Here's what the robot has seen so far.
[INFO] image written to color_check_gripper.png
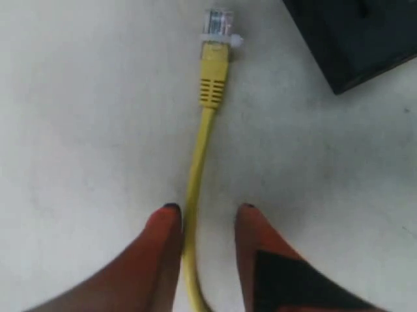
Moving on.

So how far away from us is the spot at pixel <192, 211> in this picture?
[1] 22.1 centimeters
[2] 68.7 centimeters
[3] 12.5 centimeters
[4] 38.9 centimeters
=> [3] 12.5 centimeters
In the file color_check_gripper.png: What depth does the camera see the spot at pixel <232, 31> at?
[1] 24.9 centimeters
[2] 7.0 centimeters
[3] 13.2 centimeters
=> [3] 13.2 centimeters
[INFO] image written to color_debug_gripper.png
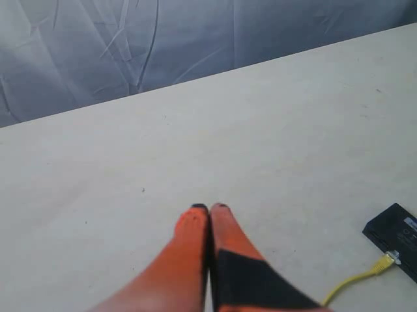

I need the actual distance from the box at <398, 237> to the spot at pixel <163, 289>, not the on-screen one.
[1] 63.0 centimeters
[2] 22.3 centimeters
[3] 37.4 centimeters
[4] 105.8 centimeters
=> [3] 37.4 centimeters
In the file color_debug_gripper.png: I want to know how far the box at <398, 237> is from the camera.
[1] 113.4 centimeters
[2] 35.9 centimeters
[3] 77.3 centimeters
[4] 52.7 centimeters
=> [2] 35.9 centimeters
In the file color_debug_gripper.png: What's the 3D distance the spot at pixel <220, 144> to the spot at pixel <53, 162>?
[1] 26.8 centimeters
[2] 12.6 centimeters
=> [1] 26.8 centimeters
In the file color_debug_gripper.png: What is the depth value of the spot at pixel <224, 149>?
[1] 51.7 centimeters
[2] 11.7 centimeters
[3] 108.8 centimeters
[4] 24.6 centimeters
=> [1] 51.7 centimeters
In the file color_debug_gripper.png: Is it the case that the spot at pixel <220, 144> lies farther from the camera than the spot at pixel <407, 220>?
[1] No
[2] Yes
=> [2] Yes
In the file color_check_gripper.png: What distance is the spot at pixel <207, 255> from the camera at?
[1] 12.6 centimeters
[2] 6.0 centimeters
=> [1] 12.6 centimeters
